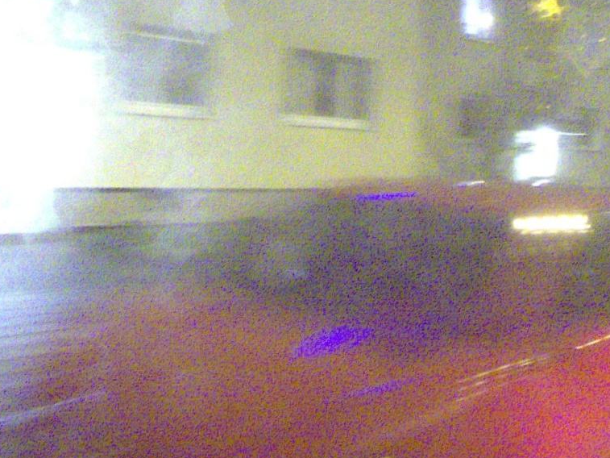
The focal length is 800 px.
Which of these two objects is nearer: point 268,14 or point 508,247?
point 508,247

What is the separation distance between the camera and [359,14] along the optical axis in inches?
622

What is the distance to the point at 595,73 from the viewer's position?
27934 mm

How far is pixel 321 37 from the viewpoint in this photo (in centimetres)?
1513

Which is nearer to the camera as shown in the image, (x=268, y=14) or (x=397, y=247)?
(x=397, y=247)

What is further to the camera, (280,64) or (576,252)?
(280,64)

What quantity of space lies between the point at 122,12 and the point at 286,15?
354cm

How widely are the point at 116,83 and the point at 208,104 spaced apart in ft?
6.49

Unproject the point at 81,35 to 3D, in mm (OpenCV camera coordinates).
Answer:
(-3315, -2768, 11437)

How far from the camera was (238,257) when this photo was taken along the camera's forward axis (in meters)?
3.76

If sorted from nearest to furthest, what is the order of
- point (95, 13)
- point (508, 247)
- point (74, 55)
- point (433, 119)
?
point (508, 247), point (74, 55), point (95, 13), point (433, 119)

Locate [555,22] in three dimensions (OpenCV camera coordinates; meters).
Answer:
(7.74, -6.30, 26.54)

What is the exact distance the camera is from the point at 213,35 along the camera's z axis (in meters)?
13.4

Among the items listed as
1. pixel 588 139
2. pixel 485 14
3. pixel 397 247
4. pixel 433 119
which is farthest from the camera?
pixel 588 139

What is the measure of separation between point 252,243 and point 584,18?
25.9 m

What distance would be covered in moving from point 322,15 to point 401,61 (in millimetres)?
2427

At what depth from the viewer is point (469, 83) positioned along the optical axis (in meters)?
23.0

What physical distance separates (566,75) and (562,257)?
81.4 feet

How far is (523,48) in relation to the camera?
24.8 metres

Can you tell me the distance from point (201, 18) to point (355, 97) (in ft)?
15.6

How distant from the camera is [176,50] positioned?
44.1 feet

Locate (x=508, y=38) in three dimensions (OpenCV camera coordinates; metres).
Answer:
(5.92, -5.46, 24.76)

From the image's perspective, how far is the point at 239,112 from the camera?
13822 mm
